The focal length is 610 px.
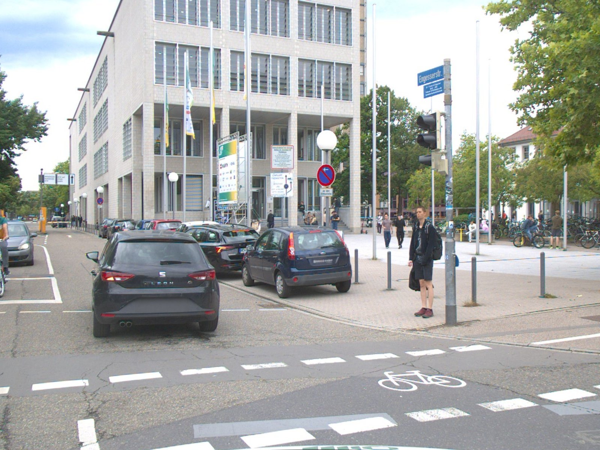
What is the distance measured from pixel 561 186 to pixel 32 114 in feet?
174

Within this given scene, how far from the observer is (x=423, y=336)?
27.6ft

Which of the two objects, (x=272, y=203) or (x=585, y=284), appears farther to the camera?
(x=272, y=203)

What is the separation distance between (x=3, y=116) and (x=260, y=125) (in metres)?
29.1

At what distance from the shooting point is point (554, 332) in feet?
28.1

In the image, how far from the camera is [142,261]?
7894 millimetres

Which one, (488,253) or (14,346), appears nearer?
(14,346)

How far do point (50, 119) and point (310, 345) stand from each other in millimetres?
64590

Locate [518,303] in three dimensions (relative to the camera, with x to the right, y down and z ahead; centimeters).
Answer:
(394, 136, 1081)

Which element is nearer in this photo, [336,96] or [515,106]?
[515,106]

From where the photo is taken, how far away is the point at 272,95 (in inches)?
1869

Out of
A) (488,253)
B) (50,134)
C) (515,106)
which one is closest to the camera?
(515,106)

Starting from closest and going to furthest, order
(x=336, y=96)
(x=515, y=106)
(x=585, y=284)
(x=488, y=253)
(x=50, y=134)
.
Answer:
(x=585, y=284) < (x=515, y=106) < (x=488, y=253) < (x=336, y=96) < (x=50, y=134)

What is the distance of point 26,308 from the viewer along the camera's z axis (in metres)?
11.1

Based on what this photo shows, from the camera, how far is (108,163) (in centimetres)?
6402

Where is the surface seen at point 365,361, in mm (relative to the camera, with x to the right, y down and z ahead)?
(759, 1505, 6998)

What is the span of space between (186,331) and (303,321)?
201cm

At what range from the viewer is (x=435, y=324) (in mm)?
9282

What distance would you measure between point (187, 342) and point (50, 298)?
19.1 ft

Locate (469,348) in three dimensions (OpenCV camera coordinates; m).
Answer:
(2.13, 1.49, 7.55)

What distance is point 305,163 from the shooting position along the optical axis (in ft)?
174

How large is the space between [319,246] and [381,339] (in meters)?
4.75

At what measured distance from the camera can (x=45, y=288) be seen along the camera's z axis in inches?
570
